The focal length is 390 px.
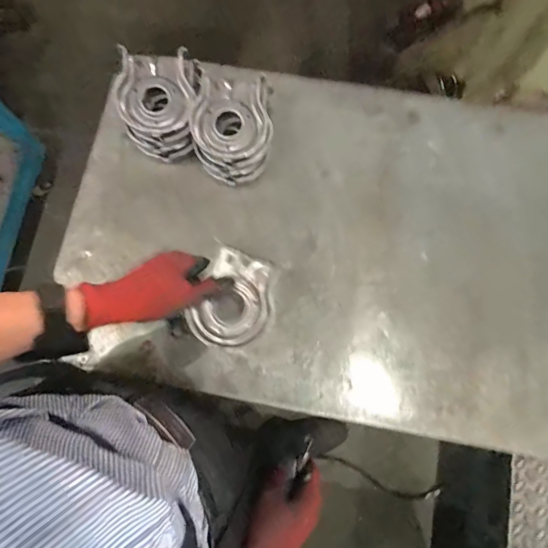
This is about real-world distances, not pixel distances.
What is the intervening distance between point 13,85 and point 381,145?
5.153 ft

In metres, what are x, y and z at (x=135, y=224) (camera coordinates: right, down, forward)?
(-0.205, -0.074, 0.584)

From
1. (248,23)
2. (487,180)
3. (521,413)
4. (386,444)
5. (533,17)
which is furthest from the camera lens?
(248,23)

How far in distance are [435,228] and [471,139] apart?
163mm

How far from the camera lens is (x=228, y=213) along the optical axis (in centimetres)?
57.7

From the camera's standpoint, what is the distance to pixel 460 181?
59.2cm

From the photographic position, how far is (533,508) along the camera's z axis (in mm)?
884

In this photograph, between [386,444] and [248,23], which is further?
[248,23]

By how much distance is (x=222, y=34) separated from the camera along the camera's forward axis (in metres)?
1.854

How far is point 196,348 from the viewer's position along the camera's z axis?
0.538 metres

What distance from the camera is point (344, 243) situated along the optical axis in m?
0.568

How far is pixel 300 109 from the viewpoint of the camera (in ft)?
2.024

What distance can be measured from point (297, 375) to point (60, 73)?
168.8 centimetres

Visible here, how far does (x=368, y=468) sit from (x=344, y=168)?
1047 mm

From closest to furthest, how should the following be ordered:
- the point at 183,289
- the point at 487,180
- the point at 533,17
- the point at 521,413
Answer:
the point at 183,289
the point at 521,413
the point at 487,180
the point at 533,17

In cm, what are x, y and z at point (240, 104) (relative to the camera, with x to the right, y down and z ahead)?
(-4.7, -23.7, 55.2)

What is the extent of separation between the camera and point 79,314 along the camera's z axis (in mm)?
372

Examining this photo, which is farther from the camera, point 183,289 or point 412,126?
point 412,126

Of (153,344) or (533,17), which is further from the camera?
(533,17)

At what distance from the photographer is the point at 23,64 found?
161.0cm

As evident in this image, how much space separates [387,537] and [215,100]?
4.047ft

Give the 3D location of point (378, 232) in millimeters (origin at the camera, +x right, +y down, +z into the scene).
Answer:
(151, -60, 569)
